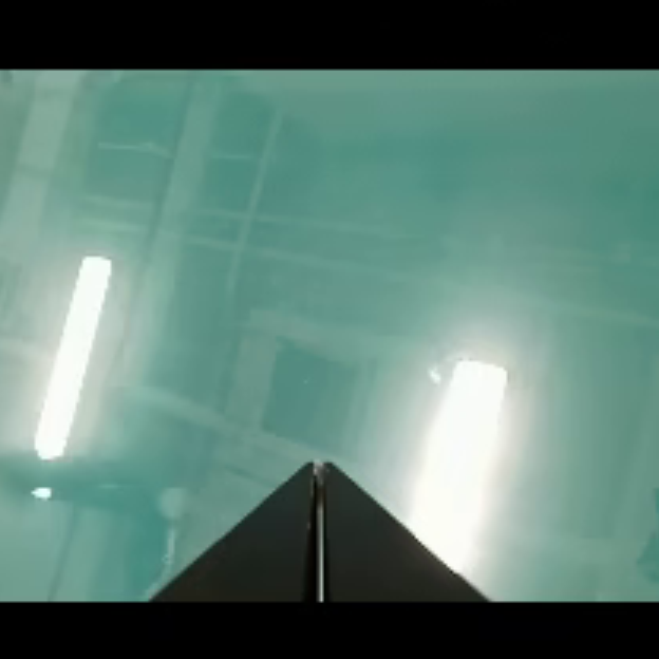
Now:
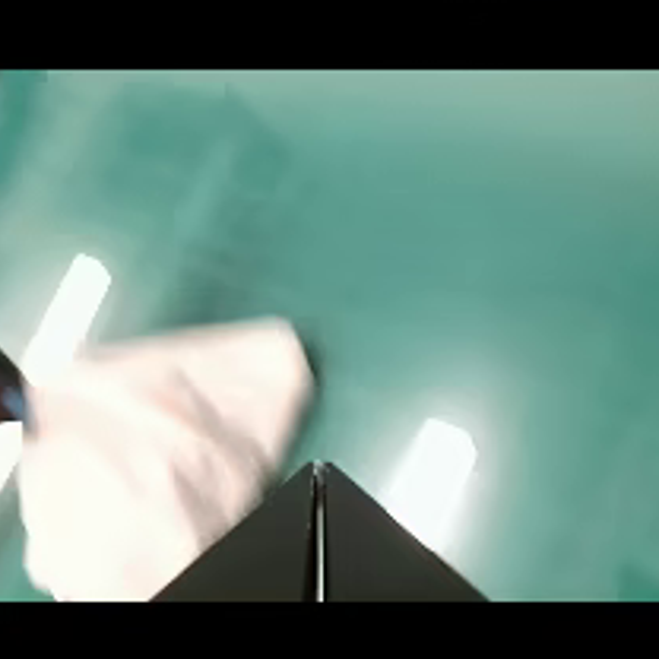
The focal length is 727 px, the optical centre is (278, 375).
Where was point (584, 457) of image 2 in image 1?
[563, 303]
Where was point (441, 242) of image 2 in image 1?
[374, 102]
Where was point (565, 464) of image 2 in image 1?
[543, 314]
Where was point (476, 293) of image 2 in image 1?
[420, 149]
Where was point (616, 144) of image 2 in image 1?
out of view
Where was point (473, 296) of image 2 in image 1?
[417, 153]
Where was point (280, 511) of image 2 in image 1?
on the gripper
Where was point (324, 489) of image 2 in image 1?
on the gripper
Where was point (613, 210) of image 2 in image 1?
out of view
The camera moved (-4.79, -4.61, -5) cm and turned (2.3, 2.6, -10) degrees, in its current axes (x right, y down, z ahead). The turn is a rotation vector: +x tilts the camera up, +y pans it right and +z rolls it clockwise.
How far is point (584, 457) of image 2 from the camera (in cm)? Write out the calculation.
Match in image 1: (563, 303)
Lens distortion: small
Without the rotation = (563, 303) rotated by (-2.3, -2.6, 10) degrees = (531, 380)
Shift in y = 380 − 457 = -77 px
Pixels from centre = 380 − 375 = 5 px
Depth = (focal length × move down − pixels from centre × move ahead) / shift = (727 × (-4.61) − 5 × (-5)) / (-77) = (-3351.47 − (-25)) / (-77) = -3326.47 / (-77) = 43.2 cm
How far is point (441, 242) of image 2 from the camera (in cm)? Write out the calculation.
Match in image 1: (374, 102)
Lens distortion: small
Without the rotation = (374, 102) rotated by (-2.3, -2.6, 10) degrees = (382, 154)
Shift in y = 154 − 242 = -88 px
Pixels from centre = 154 − 375 = -221 px
Depth = (focal length × move down − pixels from centre × move ahead) / shift = (727 × (-4.61) − (-221) × (-5)) / (-88) = (-3351.47 − 1105) / (-88) = -4456.47 / (-88) = 50.6 cm
